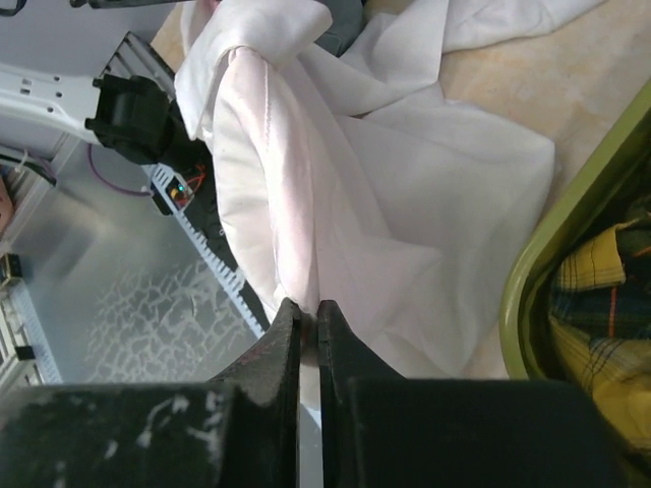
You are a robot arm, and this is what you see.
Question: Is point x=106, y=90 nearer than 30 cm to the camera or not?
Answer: no

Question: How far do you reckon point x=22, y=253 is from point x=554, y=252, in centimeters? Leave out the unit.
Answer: 87.4

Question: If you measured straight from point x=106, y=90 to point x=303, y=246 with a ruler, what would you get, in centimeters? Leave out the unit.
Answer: 41.2

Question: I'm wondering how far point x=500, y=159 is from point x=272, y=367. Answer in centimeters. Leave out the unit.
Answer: 32.4

